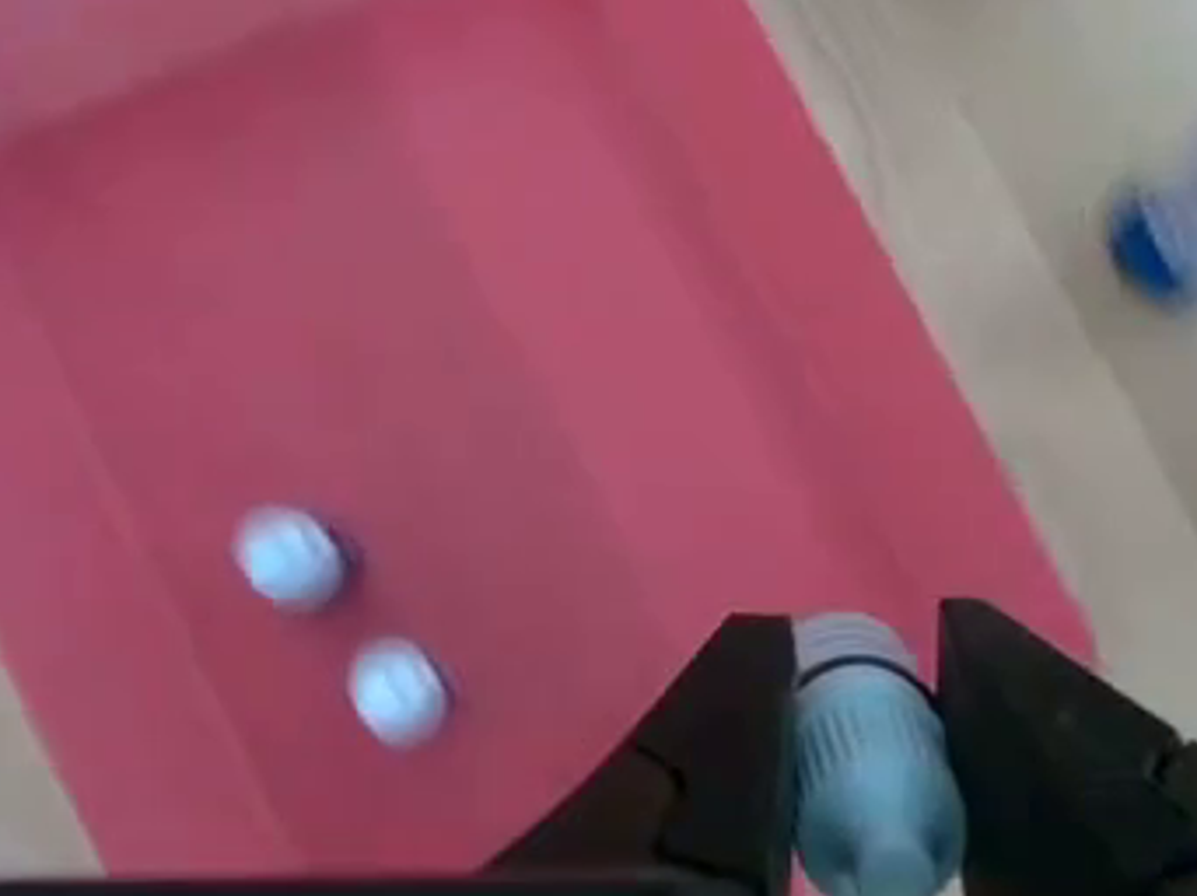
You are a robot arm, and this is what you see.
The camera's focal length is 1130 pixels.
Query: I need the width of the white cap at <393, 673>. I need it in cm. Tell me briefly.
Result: Close to 2.0 cm.
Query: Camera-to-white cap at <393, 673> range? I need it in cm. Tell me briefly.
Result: 25.8 cm, roughly.
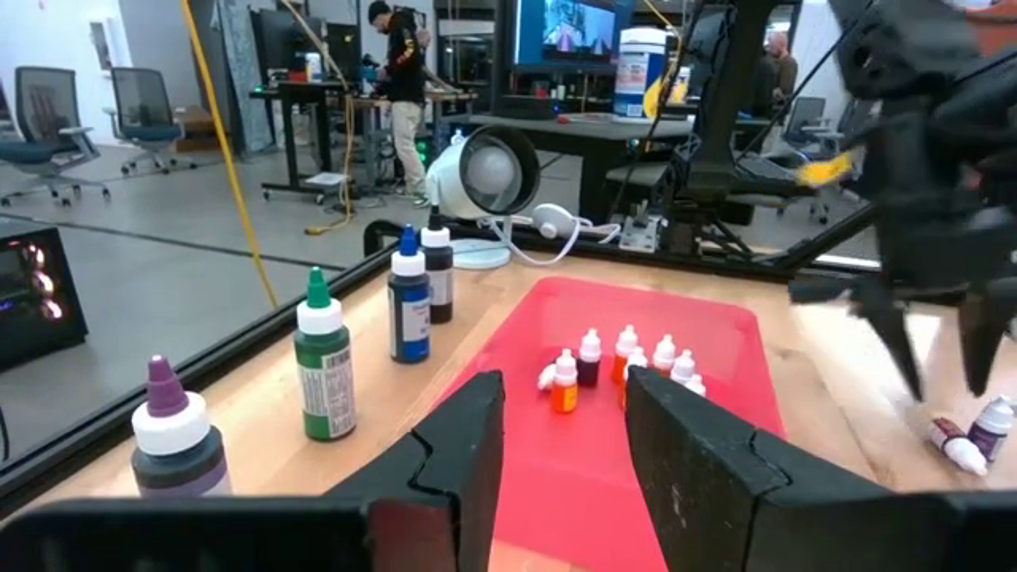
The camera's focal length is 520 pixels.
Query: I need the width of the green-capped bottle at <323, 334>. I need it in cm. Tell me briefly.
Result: Close to 3.2 cm.
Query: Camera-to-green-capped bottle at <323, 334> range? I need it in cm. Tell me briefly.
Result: 31.9 cm, roughly.
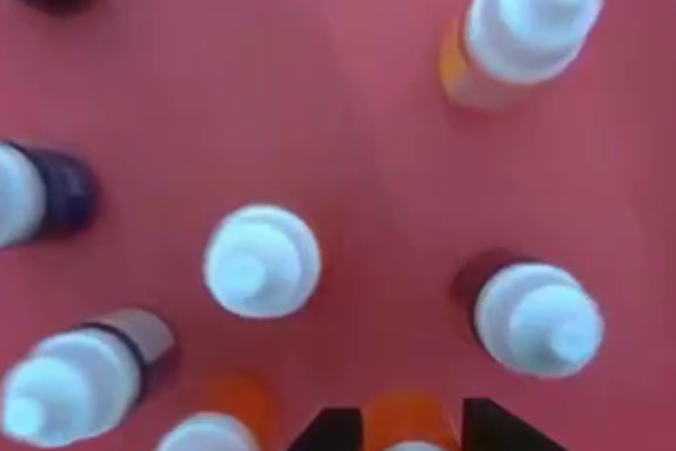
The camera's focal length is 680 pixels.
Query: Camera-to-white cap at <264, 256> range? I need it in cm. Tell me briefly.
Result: 9.9 cm, roughly.
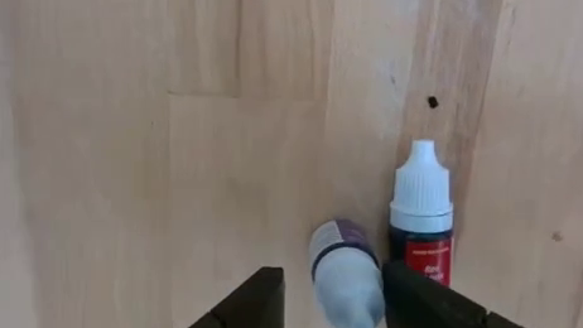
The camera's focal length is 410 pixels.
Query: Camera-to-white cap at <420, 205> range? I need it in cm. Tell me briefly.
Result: 11.5 cm, roughly.
